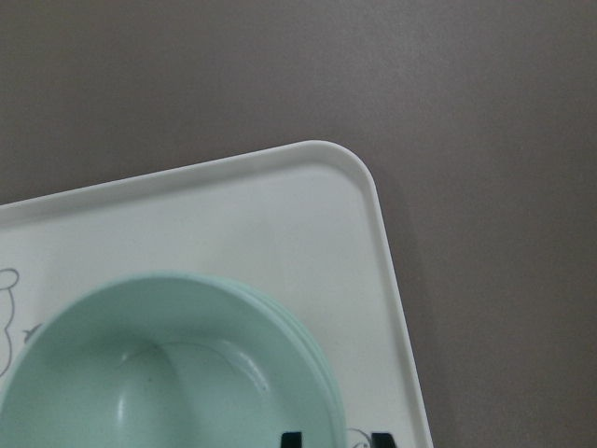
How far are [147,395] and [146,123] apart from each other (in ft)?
0.52

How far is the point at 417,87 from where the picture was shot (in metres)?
0.26

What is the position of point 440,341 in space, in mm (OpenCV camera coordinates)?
(76, 64, 233)

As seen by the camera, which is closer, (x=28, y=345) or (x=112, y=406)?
(x=28, y=345)

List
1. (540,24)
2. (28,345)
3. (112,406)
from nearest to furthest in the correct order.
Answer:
(28,345) < (112,406) < (540,24)

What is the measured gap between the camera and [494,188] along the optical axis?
0.24 meters

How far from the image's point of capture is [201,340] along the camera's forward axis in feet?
0.72

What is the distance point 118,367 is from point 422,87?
0.23 meters

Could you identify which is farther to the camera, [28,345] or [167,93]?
[167,93]

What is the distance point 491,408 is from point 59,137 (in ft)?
0.97

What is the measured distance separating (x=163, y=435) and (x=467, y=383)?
0.16 meters

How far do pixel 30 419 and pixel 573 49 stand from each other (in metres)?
0.34

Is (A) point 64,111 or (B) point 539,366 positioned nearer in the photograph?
(B) point 539,366

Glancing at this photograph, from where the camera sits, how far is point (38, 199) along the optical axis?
255 millimetres

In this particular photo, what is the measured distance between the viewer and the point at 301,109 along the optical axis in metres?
0.26

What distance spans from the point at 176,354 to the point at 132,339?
23 mm

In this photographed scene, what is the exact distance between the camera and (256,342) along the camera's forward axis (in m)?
0.21

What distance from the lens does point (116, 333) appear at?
0.20 meters

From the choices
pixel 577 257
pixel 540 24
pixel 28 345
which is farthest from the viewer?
pixel 540 24

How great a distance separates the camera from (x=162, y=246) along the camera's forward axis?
0.25 metres

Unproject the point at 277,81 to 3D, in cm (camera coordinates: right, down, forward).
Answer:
(-1.3, -8.6, 26.3)

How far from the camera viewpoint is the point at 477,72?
0.25 metres

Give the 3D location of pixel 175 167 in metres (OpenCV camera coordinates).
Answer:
(-0.075, -0.033, 0.260)
